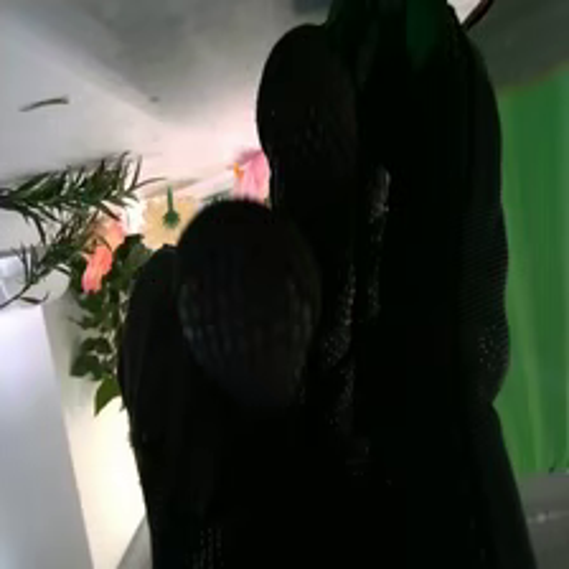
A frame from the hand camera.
How far is point (87, 415) located from point (555, 364)? Answer in meters. Round it.
Answer: 3.3
How far is point (120, 440) located from point (31, 478)? Answer in meters. Round it.
Answer: 0.7
How far is point (97, 306) located from point (516, 153)? Answer in meters. Round it.
Answer: 3.1
How far is point (31, 478) from me, looking through this camera? Answer in meters. Round it.
Answer: 2.4
